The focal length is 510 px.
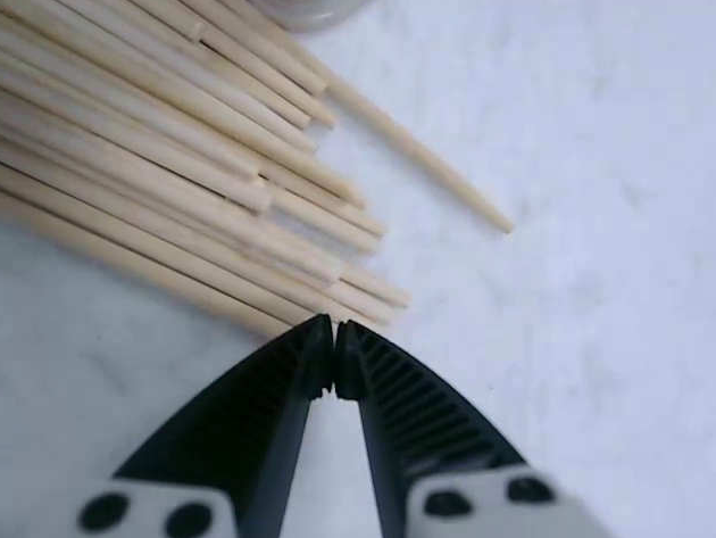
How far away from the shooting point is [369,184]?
5.75 inches

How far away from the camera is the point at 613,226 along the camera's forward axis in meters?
0.15

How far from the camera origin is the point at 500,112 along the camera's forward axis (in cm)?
15.2

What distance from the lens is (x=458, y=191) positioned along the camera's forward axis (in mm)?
148

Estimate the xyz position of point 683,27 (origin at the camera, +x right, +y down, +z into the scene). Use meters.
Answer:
(0.103, -0.076, 0.162)

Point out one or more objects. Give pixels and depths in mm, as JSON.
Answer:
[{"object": "chopsticks", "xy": [166, 146], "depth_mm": 135}]

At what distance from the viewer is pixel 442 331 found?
0.477ft

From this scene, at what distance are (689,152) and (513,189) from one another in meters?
0.06

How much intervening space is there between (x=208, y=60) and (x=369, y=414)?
0.10 metres

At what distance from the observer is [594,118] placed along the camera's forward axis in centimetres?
15.6

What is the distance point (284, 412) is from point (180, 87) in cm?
9.2

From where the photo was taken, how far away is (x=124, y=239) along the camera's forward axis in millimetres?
132

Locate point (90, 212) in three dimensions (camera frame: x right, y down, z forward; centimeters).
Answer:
(-6.8, -1.5, 13.1)

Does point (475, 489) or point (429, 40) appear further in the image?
point (429, 40)

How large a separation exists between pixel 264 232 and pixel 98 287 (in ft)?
0.15

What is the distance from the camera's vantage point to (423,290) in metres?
0.15

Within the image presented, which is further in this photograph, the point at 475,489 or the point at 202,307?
the point at 202,307
